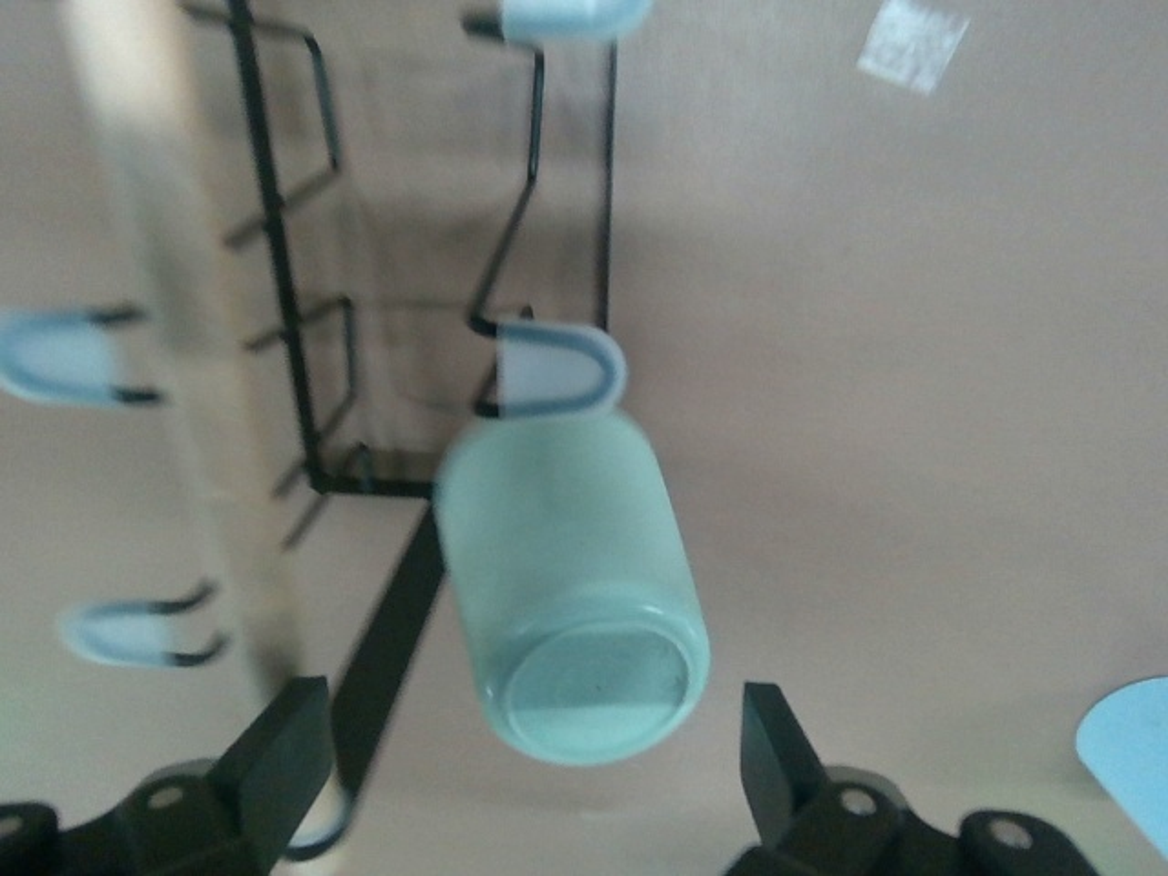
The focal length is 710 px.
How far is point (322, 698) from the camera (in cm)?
14.6
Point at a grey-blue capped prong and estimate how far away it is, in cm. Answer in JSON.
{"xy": [557, 365], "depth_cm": 13.8}
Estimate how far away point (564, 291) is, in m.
0.282
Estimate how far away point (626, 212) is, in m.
0.268
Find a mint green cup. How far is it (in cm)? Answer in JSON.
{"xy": [568, 584], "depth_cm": 17.0}
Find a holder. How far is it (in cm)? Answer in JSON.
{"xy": [276, 274], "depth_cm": 28.2}
